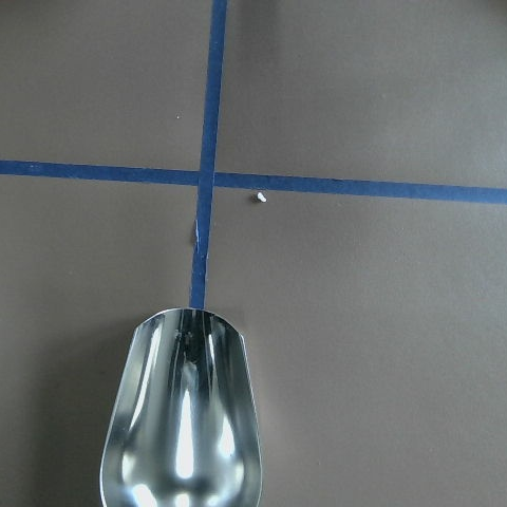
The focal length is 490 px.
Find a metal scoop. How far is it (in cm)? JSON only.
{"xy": [156, 451], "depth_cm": 30.5}
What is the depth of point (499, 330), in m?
0.323
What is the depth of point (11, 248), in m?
0.346
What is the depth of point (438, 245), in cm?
32.6
